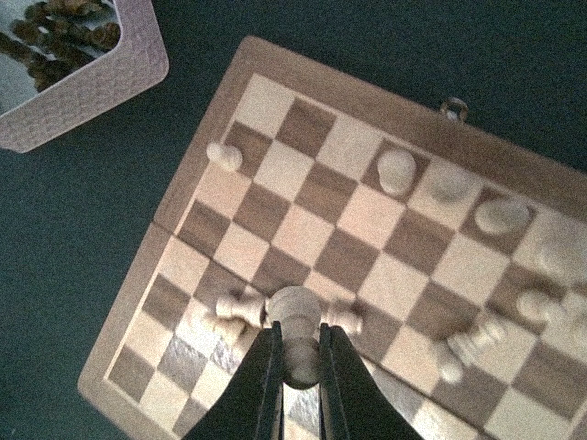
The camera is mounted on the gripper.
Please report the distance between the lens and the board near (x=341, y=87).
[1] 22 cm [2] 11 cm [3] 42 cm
1

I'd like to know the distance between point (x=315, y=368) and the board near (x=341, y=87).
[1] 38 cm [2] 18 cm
2

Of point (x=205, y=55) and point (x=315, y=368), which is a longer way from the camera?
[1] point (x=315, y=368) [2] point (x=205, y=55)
2

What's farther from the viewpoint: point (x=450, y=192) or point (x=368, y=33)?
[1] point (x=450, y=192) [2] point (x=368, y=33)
2

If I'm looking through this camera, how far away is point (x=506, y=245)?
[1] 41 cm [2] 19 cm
2

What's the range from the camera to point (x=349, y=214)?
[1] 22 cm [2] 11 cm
1

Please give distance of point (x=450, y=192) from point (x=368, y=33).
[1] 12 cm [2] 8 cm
1

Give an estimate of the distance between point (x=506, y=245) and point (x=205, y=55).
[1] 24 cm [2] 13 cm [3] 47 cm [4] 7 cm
1

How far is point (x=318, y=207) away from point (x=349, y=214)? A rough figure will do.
2 cm.

